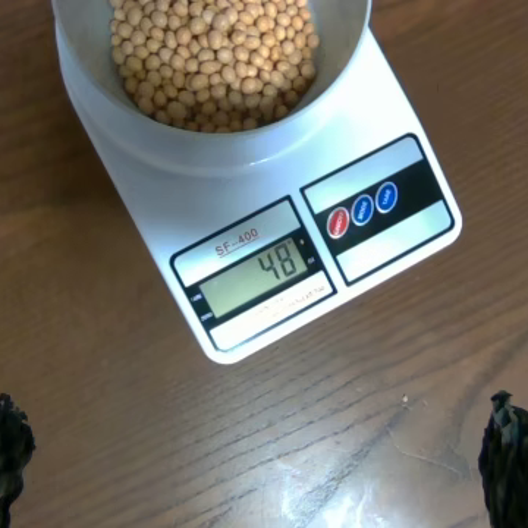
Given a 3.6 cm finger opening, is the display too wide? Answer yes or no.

No

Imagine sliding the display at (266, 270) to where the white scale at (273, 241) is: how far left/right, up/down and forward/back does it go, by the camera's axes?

Right 0.4 cm, up 1.5 cm and back 0.1 cm

